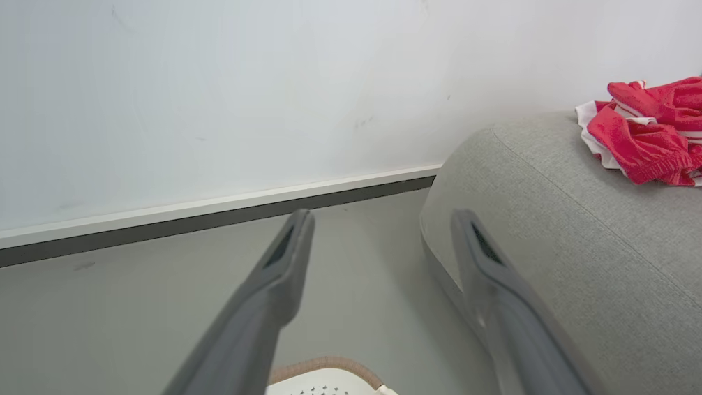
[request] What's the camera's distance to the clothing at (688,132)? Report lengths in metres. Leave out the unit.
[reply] 0.353
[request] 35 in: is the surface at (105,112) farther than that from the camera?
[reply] No.
